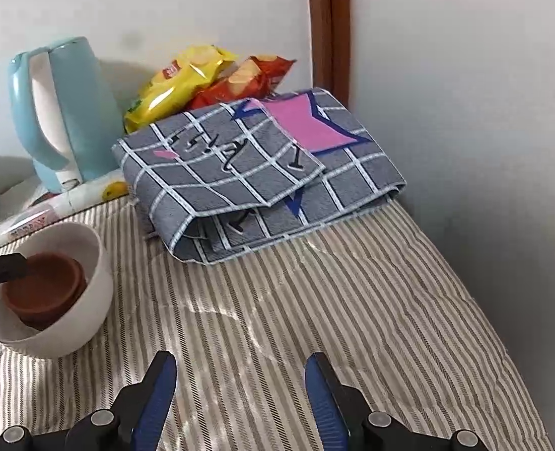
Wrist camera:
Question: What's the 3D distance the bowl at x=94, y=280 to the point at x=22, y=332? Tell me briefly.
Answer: About 9.3 centimeters apart.

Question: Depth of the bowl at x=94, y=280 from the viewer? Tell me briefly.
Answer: Roughly 17.7 centimeters.

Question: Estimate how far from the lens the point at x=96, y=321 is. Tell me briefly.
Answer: Depth: 18.6 centimeters.

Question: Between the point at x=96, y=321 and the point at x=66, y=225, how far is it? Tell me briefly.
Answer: 9.7 centimeters

